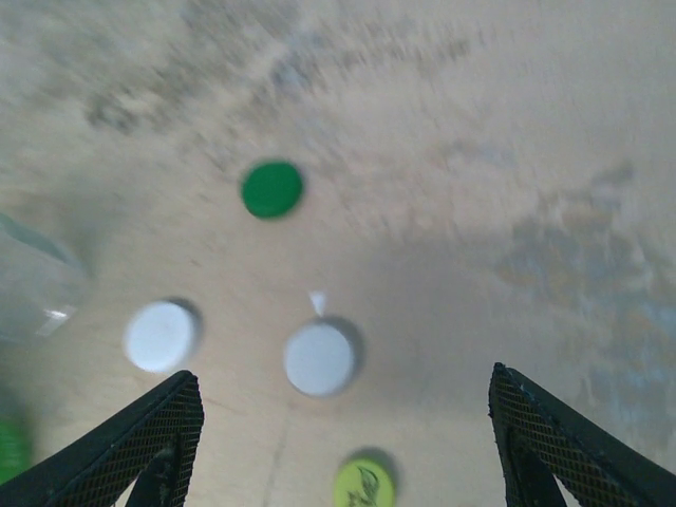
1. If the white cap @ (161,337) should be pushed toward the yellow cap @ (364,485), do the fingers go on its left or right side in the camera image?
left
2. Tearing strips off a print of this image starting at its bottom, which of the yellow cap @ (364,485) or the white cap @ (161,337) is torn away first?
the yellow cap
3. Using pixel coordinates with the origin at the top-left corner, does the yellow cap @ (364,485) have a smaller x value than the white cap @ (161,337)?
no
